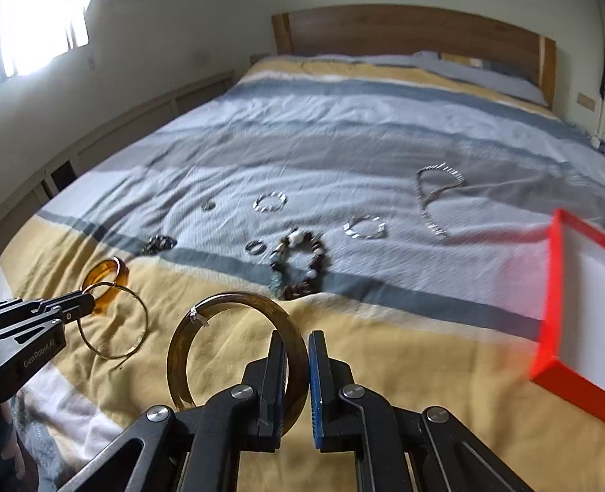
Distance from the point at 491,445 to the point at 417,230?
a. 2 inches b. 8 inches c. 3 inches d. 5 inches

b. 8 inches

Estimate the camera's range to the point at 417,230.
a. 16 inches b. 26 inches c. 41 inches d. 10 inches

d. 10 inches

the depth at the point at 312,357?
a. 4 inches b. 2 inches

a. 4 inches

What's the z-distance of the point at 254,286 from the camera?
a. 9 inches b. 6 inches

a. 9 inches

